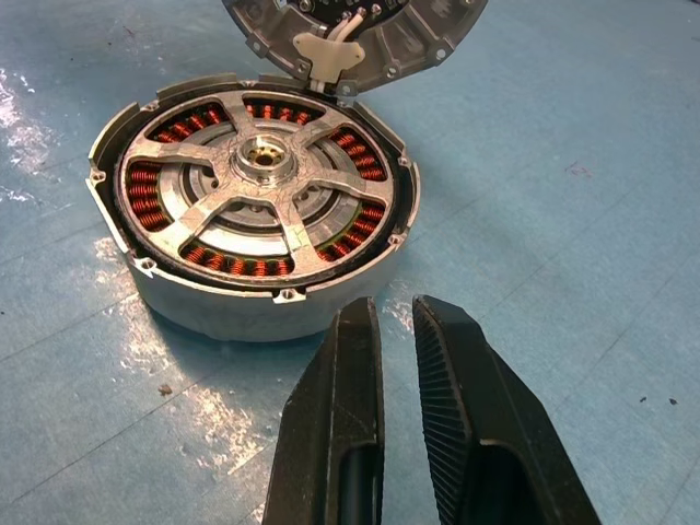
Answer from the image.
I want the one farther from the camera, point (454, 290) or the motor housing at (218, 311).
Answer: Point (454, 290).
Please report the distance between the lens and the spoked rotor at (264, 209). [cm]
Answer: Around 12.3 cm.
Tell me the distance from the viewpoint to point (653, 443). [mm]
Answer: Around 125 mm.
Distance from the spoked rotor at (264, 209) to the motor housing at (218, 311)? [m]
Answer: Around 0.032 m.
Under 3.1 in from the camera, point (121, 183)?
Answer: Nope.
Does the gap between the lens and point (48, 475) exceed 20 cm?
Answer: Nope.
